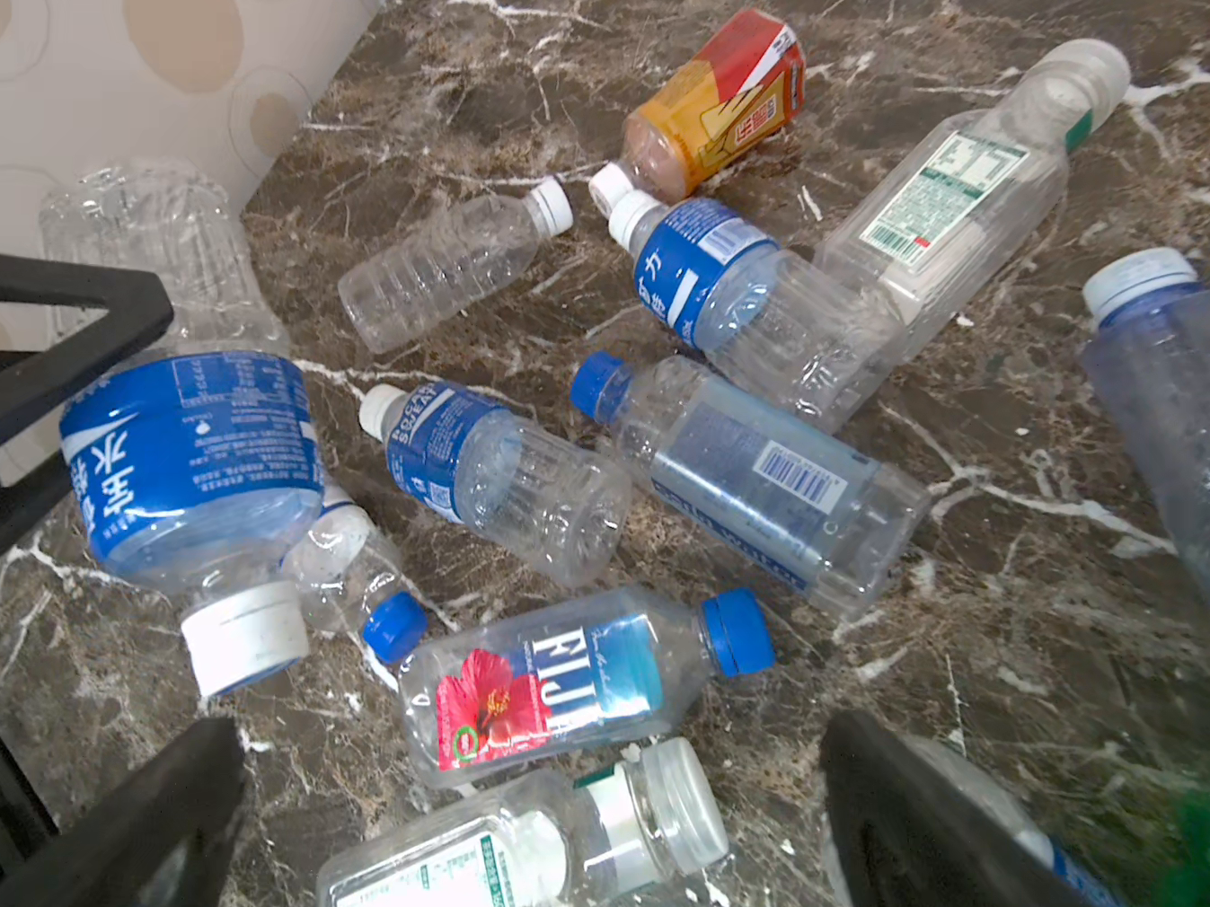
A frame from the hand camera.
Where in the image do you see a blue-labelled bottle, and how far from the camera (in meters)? column 193, row 445, 0.168 m
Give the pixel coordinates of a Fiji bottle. column 548, row 679
